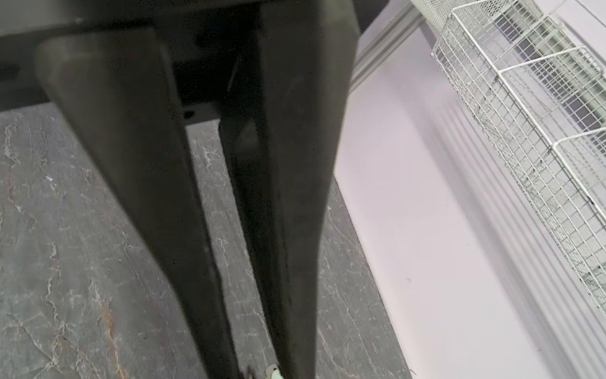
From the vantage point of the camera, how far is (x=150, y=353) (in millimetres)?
334

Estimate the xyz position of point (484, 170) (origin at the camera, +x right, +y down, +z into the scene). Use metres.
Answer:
(0.275, -0.024, 0.677)

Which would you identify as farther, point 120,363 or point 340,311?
point 340,311

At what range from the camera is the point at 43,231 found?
0.33 meters

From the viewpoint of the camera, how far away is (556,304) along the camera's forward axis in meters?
0.56

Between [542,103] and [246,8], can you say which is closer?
[246,8]

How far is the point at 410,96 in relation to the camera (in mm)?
805

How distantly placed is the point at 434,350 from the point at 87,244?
510 mm

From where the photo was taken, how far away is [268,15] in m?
0.08

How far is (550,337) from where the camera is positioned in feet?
1.82

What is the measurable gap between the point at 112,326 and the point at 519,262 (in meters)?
0.53

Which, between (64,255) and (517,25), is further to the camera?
(517,25)

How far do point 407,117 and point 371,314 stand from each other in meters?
0.35

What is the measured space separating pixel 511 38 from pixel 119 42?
28.40 inches

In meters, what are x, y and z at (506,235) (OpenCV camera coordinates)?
(0.286, 0.064, 0.627)

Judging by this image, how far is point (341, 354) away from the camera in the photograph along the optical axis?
0.53m

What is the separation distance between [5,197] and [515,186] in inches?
25.07

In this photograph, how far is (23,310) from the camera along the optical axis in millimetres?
279

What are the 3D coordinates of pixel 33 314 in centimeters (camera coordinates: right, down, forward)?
(-20.0, 8.6, 28.3)

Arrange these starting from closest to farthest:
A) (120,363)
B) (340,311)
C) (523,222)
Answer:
1. (120,363)
2. (340,311)
3. (523,222)

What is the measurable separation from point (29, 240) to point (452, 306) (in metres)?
0.56

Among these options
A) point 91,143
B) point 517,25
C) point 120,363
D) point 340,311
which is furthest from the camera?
point 517,25

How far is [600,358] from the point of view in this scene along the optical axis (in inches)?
20.40
